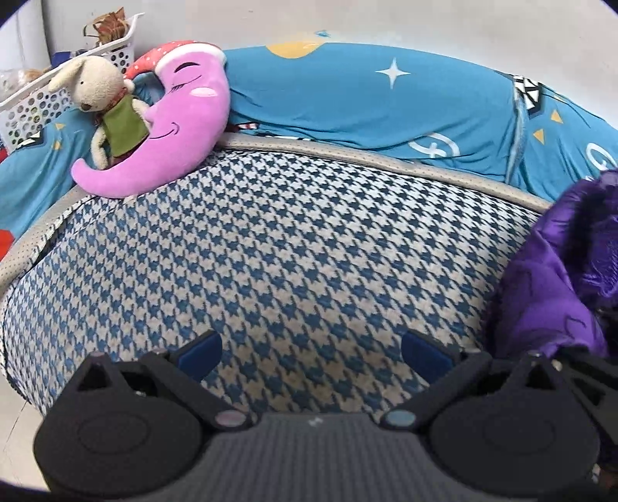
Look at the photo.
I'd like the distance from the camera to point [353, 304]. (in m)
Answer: approximately 0.251 m
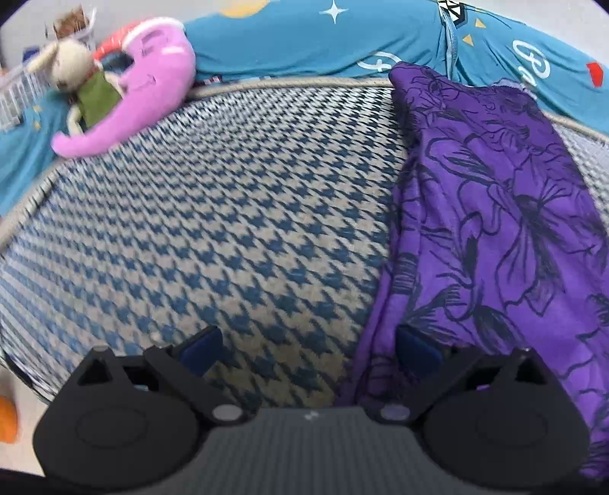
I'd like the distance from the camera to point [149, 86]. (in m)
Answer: approximately 0.330 m
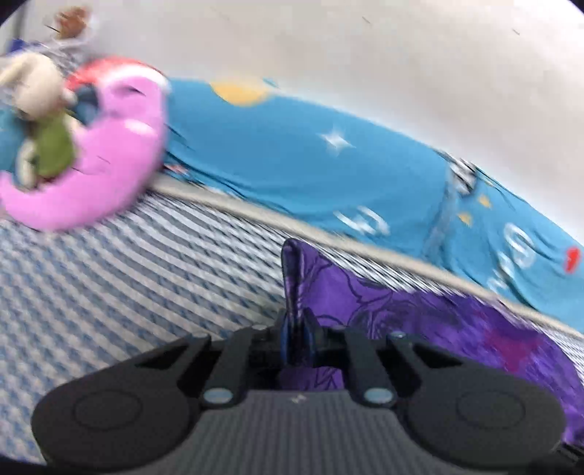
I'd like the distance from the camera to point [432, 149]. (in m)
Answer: approximately 0.355 m
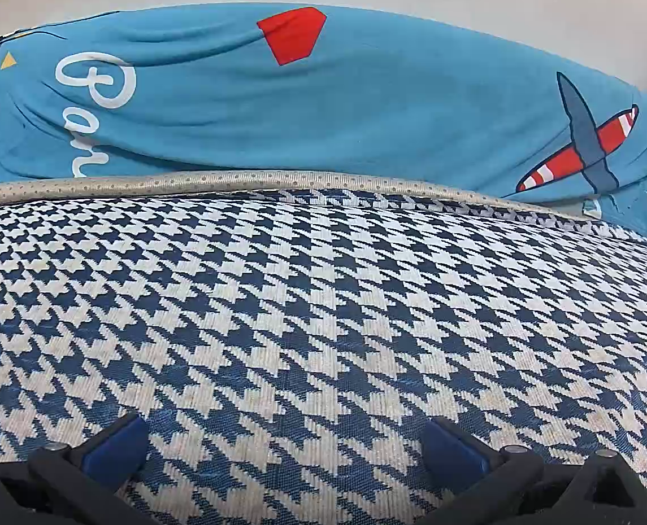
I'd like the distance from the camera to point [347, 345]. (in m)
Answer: approximately 0.183 m
